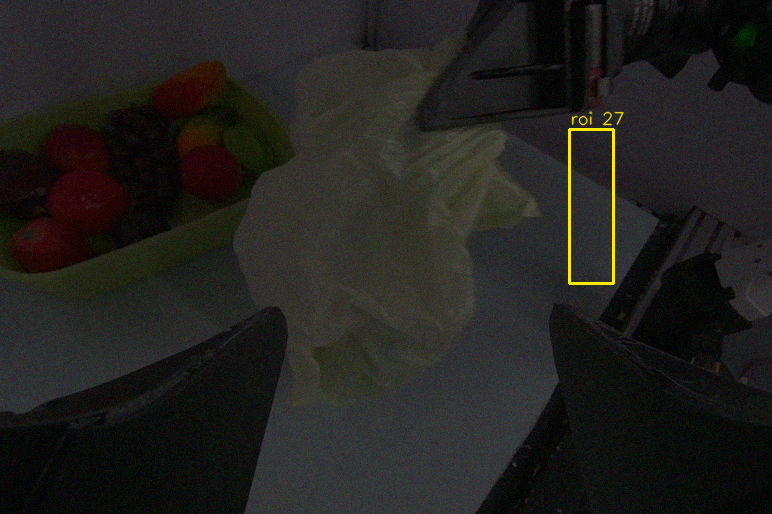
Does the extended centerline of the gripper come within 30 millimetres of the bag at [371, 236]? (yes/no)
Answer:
No
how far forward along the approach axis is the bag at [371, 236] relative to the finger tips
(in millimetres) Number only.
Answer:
76
